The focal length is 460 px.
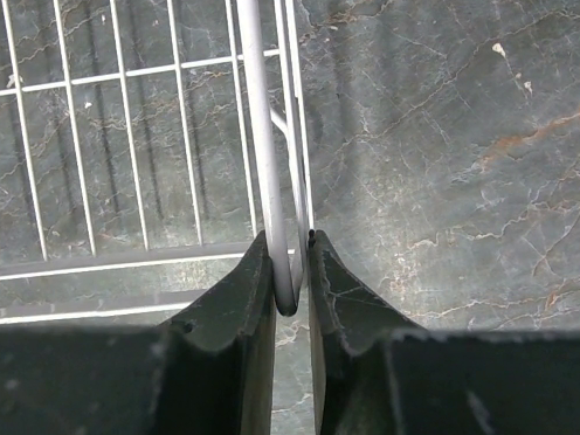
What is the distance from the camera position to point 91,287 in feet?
0.902

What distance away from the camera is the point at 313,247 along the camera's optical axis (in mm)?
125

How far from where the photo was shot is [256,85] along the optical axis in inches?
4.21

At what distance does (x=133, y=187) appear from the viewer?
0.261 metres

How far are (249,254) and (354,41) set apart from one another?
6.31 inches

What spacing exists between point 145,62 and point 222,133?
0.058 meters

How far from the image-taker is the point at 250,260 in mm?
115

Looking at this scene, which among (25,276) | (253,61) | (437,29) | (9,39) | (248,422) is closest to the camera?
(248,422)

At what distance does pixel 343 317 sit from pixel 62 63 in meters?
0.244

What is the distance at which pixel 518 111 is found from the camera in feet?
0.762

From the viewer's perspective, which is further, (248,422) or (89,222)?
(89,222)

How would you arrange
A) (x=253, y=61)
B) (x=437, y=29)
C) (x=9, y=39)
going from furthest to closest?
(x=9, y=39) → (x=437, y=29) → (x=253, y=61)

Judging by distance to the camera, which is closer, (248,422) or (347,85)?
(248,422)

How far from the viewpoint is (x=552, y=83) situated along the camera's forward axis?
22.8 cm

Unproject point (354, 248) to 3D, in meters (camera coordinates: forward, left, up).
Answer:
(0.254, -0.036, -0.017)

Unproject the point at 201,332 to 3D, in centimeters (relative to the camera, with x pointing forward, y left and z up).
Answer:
(7.3, 1.4, -1.8)

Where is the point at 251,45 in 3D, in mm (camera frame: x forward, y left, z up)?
(104, 9, 40)

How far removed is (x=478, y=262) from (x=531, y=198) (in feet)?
0.144

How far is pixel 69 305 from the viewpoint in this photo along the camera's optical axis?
0.278 metres

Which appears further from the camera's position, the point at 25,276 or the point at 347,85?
the point at 25,276

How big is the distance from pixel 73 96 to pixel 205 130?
0.259 ft

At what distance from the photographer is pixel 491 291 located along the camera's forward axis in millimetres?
250

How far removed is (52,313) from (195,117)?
0.490 feet
